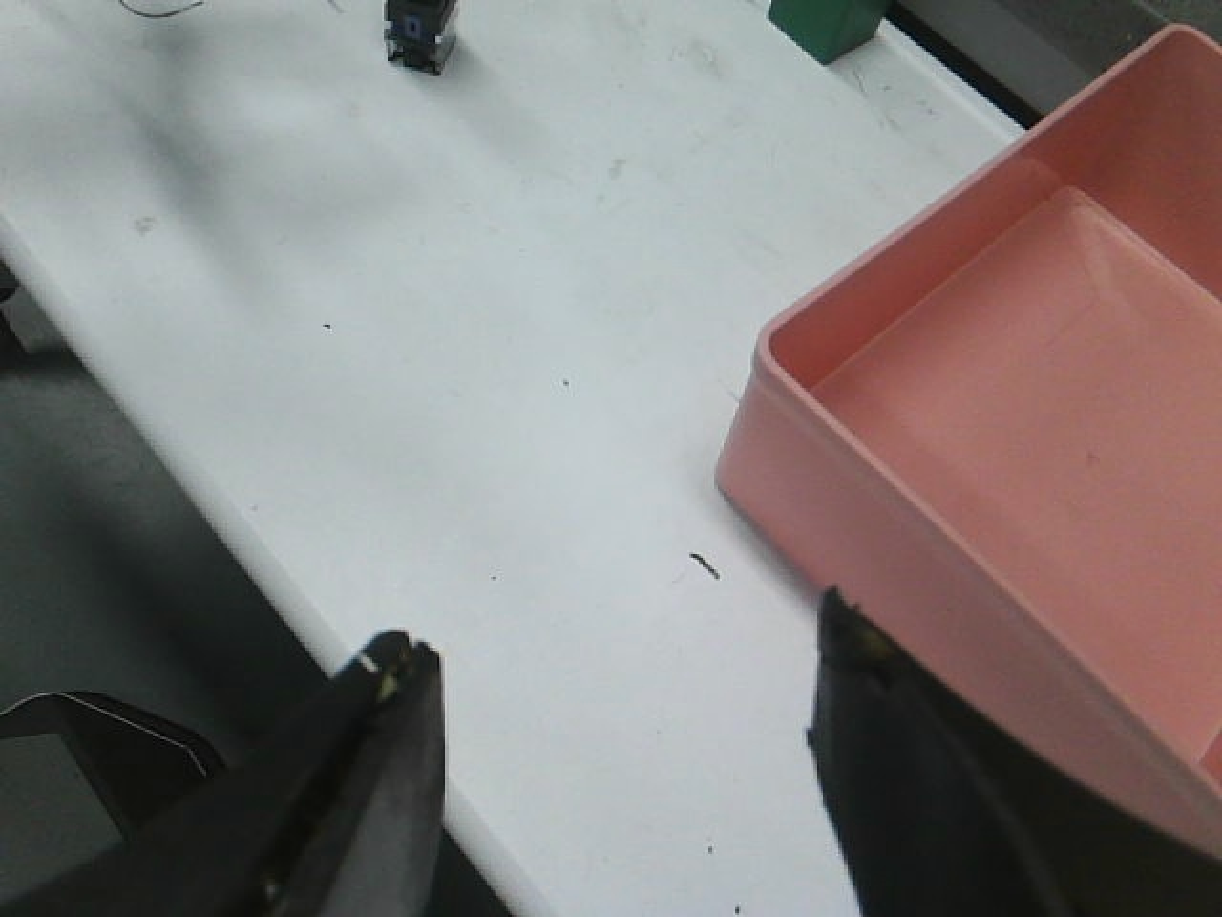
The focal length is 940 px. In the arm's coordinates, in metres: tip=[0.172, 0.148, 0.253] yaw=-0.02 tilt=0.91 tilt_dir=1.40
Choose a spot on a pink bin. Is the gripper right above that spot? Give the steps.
Pink bin: pixel (974, 440)
Going straight down, the gripper lands at: (500, 889)
Gap right in the picture ≈ 0.209 m
Gap up in the picture ≈ 0.186 m
Picture right, in the arm's axes = (cos(yaw), sin(yaw)) = (cos(-0.02), sin(-0.02)) = (1.000, -0.020)
Picture up, in the arm's axes = (-sin(yaw), cos(yaw)) = (0.020, 1.000)
Move = gap right * picture right + gap up * picture up = 0.209 * (1.000, -0.020) + 0.186 * (0.020, 1.000) = (0.213, 0.182) m
Goal = tip + move = (0.172, 0.148) + (0.213, 0.182) = (0.385, 0.330) m
Distance to move = sqrt(0.213^2 + 0.182^2) = 0.280 m
Lined up (within 0.02 m)? 0.280 >= 0.02, so no
